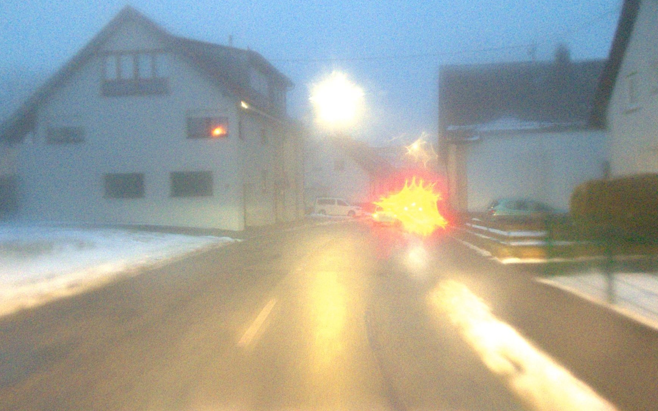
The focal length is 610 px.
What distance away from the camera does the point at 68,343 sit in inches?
248

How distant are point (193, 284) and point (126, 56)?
21.3 metres

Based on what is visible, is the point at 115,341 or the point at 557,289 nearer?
the point at 115,341

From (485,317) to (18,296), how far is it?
20.4ft

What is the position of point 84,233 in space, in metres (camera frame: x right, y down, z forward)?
(-7.02, 0.77, 17.55)

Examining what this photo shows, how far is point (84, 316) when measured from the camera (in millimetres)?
7605

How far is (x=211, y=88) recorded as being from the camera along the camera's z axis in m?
28.3

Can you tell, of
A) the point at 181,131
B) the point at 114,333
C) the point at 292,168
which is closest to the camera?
the point at 114,333

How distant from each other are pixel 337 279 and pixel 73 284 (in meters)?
4.66

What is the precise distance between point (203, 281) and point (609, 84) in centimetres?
1866

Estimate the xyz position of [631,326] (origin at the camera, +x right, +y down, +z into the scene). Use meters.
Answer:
(3.41, 1.30, 6.85)

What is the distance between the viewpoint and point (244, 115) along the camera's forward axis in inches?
1160

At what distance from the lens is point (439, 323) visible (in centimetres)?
765

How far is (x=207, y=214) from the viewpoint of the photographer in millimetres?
28565

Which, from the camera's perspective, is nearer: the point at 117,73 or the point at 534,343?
the point at 534,343

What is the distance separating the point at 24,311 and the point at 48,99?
24.3 m

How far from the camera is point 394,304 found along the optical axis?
353 inches

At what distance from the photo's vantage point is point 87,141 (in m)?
29.2

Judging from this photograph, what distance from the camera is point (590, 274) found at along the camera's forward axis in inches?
349

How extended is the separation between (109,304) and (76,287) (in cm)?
133

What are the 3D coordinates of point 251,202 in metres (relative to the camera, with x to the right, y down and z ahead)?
(-4.04, -0.15, 31.57)

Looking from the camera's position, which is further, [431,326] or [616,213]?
[616,213]

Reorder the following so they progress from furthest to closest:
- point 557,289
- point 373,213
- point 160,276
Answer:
point 373,213 → point 160,276 → point 557,289
